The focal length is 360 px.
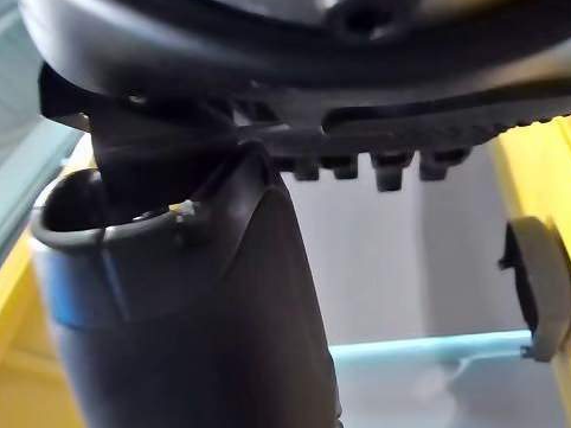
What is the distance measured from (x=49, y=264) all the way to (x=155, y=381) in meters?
0.028

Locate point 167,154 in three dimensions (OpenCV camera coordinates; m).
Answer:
(-0.022, -0.011, 0.072)

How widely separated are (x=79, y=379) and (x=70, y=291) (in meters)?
0.019

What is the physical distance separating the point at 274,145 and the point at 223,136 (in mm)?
13

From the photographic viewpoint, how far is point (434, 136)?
0.231ft

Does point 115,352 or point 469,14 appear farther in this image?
point 115,352

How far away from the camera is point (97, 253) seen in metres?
0.065

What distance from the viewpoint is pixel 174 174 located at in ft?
0.241

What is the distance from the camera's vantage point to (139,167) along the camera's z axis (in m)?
0.074

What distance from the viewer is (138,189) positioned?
0.248 ft

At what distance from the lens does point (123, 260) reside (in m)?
0.065

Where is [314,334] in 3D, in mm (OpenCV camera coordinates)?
(7, 29, 87)

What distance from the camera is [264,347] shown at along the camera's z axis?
73 millimetres

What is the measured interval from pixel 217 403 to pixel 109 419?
0.071ft

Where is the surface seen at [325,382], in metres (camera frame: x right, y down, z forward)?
(0.010, 0.041, 0.088)

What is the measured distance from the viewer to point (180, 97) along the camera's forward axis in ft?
0.215

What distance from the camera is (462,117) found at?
6.2cm

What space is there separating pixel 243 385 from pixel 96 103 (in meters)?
0.061

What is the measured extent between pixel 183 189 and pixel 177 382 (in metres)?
0.037

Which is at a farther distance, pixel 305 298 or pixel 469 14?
pixel 305 298
